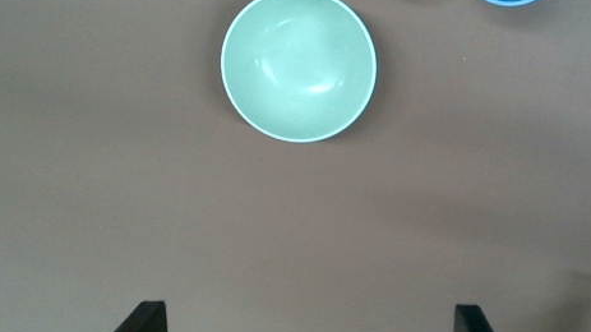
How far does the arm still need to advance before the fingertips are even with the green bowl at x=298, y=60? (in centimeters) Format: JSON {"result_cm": 33}
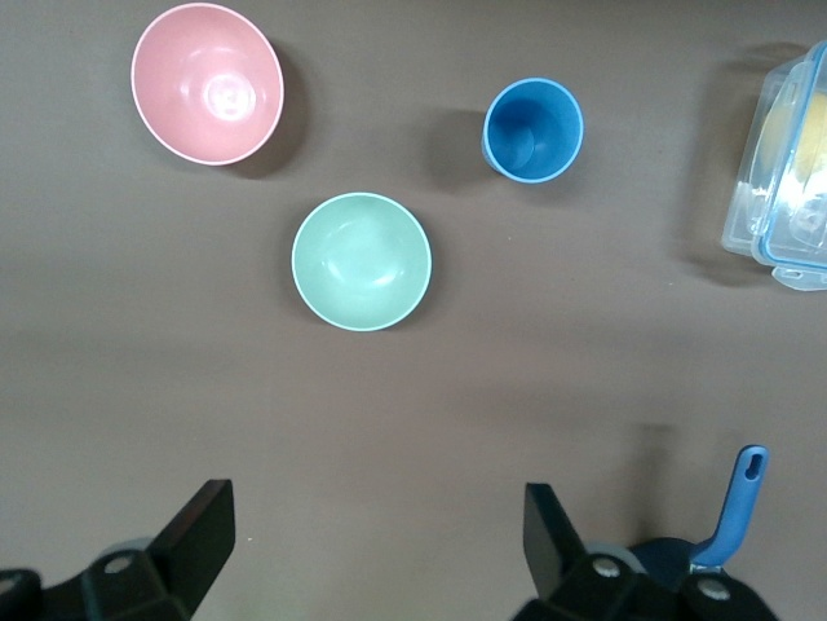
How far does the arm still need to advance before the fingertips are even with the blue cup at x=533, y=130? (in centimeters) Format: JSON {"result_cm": 37}
